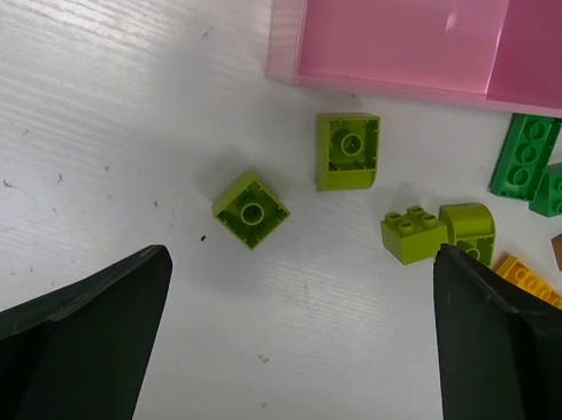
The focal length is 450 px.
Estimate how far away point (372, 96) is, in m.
0.27
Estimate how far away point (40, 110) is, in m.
0.23
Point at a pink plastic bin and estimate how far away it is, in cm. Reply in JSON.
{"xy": [525, 20], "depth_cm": 25.9}
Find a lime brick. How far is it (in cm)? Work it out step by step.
Location: (247, 208)
Edges: (229, 189), (271, 233)
Size in the image = √((271 − 229)² + (233 − 189)²) = 61 px
True size ≈ 3.5 cm
Distance = focal length × true size ÷ size in the image = 450 × 3.5 ÷ 61 = 25.8 cm
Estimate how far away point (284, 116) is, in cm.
26.3
